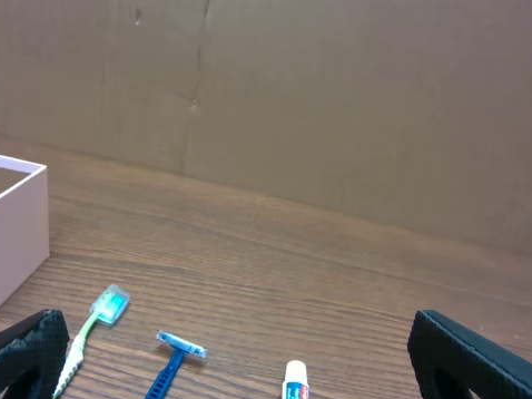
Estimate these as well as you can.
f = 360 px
Q1. What lateral offset do the fingertips have to make up to be aligned with the toothpaste tube located at 296,373?
A) left by 50 mm B) right by 50 mm
A1. B)

Q2. What lateral offset do the fingertips have to make up to be aligned with the blue razor located at 185,347?
A) right by 40 mm B) left by 40 mm
A2. B)

Q3. Looking down the gripper's axis, how far ahead of the tips is the blue razor located at 185,347?
A) 265 mm B) 82 mm C) 147 mm
A3. C)

Q4. What distance along the pointing axis separates the jaws from the toothpaste tube located at 296,373?
A) 132 mm B) 185 mm
A4. A)

